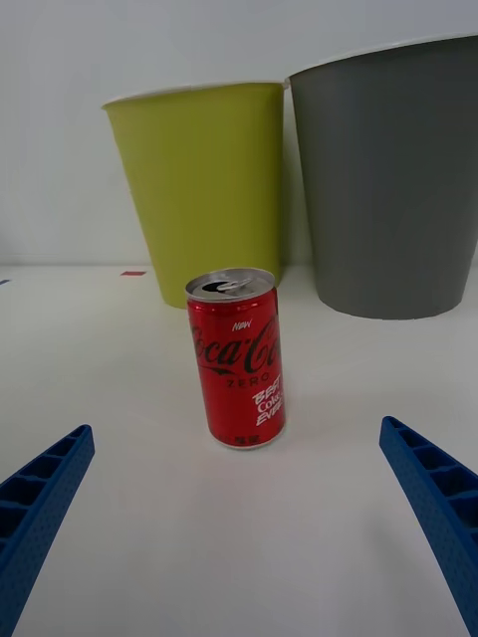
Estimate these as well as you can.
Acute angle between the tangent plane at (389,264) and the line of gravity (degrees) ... 5°
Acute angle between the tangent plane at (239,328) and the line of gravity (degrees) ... 1°
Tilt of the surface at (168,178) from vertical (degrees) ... 8°
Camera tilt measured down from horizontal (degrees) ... 24°
